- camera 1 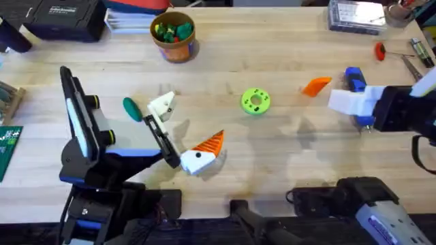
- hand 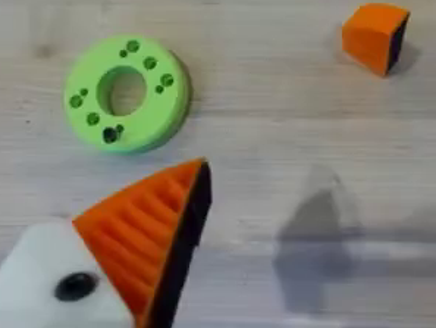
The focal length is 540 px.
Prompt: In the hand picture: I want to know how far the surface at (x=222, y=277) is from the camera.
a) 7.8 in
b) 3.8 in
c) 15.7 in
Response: c) 15.7 in

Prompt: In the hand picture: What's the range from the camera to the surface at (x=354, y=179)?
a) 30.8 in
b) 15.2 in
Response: b) 15.2 in

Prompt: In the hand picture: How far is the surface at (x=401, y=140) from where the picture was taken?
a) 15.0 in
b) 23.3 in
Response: a) 15.0 in

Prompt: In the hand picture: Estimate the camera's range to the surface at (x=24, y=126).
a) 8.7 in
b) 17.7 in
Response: b) 17.7 in

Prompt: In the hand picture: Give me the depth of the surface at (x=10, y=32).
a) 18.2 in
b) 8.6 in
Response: a) 18.2 in

